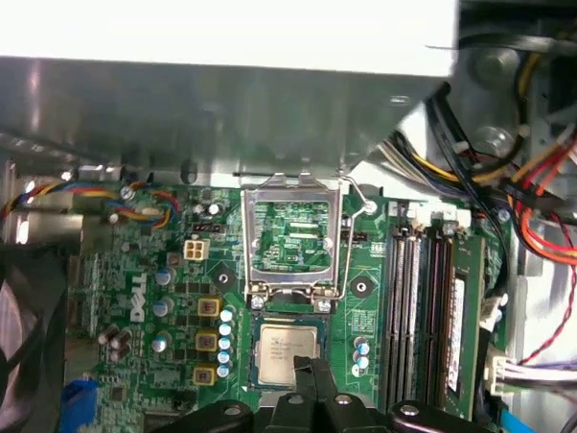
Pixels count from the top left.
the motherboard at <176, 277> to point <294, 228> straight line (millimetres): 69
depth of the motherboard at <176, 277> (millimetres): 205
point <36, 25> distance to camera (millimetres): 67
